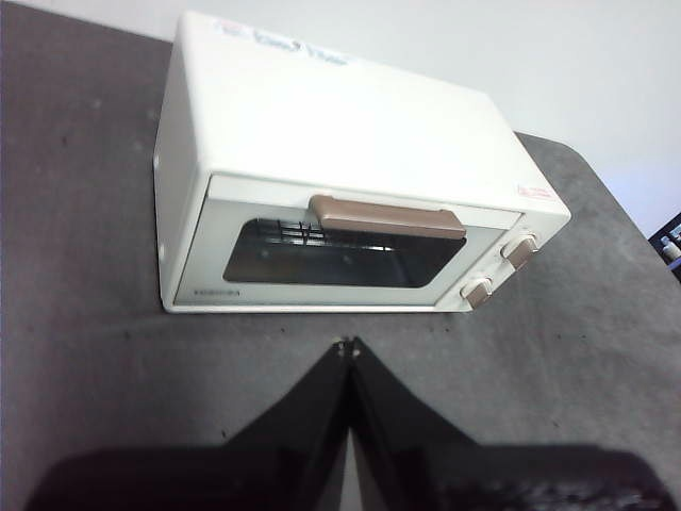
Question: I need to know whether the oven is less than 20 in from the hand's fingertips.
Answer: Yes.

